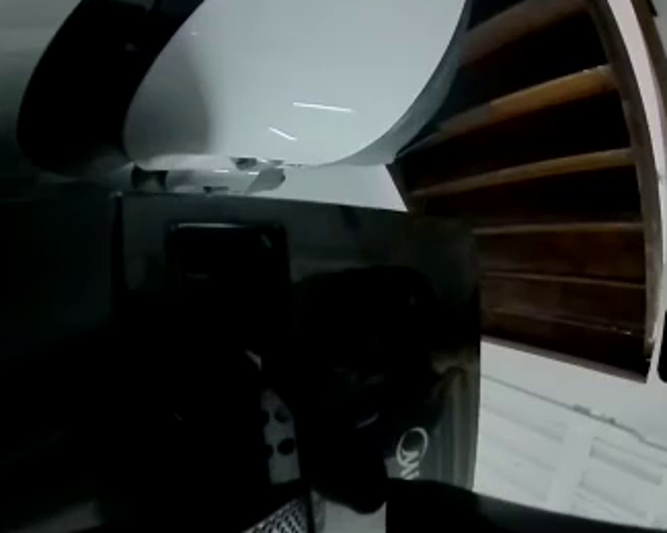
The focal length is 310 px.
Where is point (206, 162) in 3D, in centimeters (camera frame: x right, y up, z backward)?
(-18.4, 15.5, -44.3)

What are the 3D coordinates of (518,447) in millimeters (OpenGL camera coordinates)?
(1386, -1299, -1808)

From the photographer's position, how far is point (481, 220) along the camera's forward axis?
1555mm

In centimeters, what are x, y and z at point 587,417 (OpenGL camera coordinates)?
(135.3, -73.4, -120.6)

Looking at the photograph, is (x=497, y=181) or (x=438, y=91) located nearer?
(x=438, y=91)

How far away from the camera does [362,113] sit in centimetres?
35.6

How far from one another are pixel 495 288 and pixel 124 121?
1.973m

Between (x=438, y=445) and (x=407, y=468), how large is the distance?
0.056ft

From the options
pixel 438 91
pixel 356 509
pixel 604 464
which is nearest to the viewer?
pixel 356 509

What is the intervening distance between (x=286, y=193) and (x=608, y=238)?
1518 millimetres

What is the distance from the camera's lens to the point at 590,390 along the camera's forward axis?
1212 mm

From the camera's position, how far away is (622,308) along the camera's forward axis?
43.88 inches

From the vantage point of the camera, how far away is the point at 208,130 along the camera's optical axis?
1.004 feet

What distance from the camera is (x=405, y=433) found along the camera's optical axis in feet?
0.343

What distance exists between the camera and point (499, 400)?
6.577 ft

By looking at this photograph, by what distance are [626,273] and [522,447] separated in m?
1.529

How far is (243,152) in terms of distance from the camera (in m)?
0.387

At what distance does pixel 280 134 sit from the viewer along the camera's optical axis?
362 mm

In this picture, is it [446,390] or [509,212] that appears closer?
[446,390]

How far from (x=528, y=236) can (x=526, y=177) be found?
0.338 meters

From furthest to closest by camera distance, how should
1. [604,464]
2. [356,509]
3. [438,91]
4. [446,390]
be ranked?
1. [604,464]
2. [438,91]
3. [446,390]
4. [356,509]

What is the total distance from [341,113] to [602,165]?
117.3 cm
